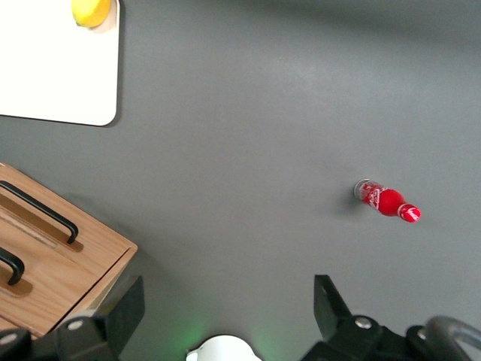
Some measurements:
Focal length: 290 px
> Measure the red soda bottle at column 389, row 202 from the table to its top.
18.4 centimetres.
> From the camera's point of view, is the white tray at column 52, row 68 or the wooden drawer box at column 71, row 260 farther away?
The white tray.
